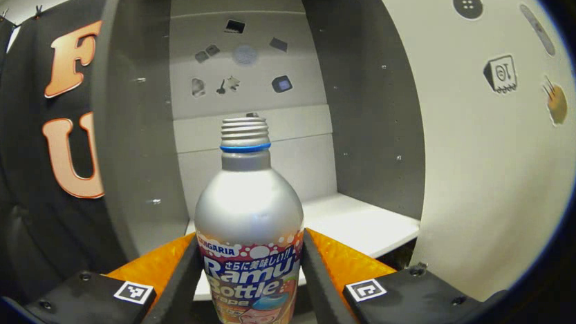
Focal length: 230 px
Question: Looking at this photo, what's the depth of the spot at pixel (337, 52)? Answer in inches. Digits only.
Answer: 16.4

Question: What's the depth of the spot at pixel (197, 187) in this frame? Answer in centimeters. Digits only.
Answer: 43.5

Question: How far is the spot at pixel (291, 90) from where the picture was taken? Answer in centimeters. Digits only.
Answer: 48.3

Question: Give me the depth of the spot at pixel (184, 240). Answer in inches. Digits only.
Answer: 4.8

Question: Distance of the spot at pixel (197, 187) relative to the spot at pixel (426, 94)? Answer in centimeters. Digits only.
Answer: 45.0

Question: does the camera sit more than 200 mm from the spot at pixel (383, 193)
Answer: Yes

